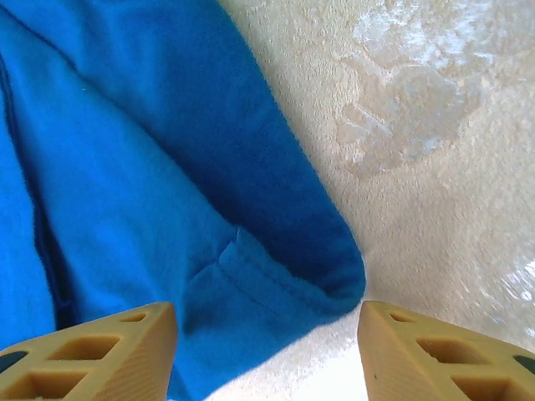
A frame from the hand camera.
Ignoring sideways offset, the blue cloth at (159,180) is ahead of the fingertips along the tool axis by 2.9 centimetres.
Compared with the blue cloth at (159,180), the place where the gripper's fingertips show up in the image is lower.
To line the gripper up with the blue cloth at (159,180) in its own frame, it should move 3.5 centimetres left and 3.0 centimetres up.
